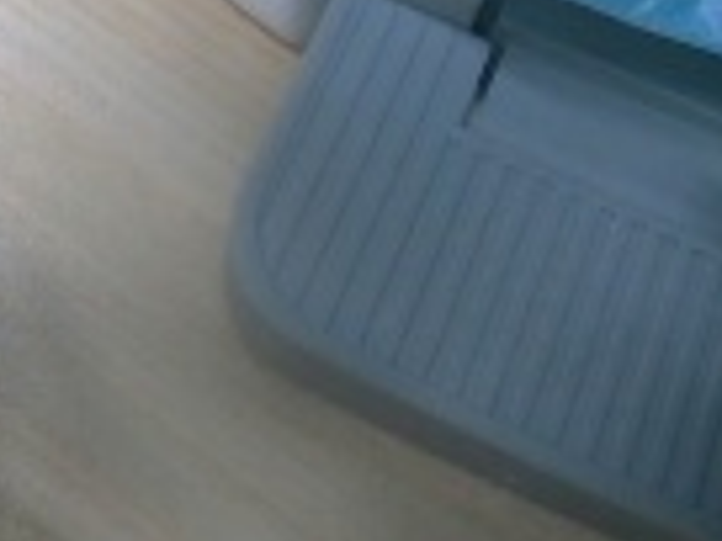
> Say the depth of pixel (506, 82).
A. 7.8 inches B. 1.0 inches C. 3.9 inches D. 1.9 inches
C.
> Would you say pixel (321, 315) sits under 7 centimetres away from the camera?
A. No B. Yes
A.
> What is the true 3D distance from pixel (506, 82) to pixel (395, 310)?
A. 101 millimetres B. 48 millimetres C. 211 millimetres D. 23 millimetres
D.
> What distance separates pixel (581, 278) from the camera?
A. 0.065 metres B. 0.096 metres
B.
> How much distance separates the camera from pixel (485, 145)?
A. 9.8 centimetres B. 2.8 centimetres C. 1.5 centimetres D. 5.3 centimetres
A.
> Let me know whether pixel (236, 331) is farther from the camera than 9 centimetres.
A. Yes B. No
A.
